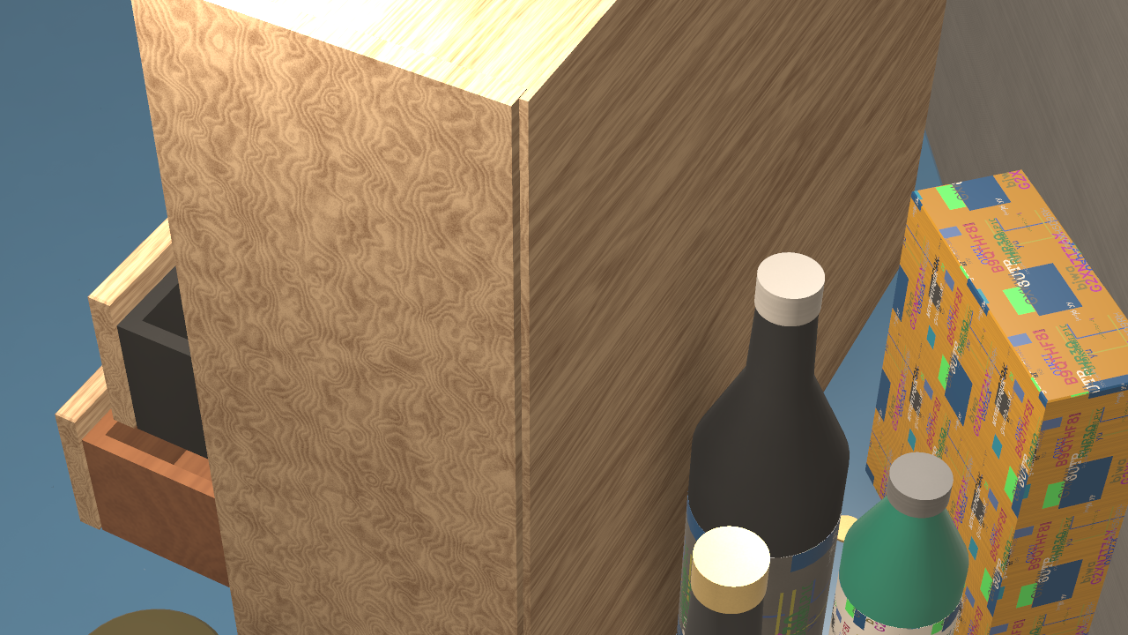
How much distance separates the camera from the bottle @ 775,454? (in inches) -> 37.8in
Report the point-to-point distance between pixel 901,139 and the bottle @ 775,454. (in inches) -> 13.3in
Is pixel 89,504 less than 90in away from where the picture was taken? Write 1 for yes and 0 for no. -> 1
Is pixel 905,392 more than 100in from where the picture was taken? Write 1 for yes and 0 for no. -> 0
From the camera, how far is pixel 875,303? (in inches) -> 52.4in
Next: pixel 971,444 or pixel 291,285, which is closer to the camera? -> pixel 291,285
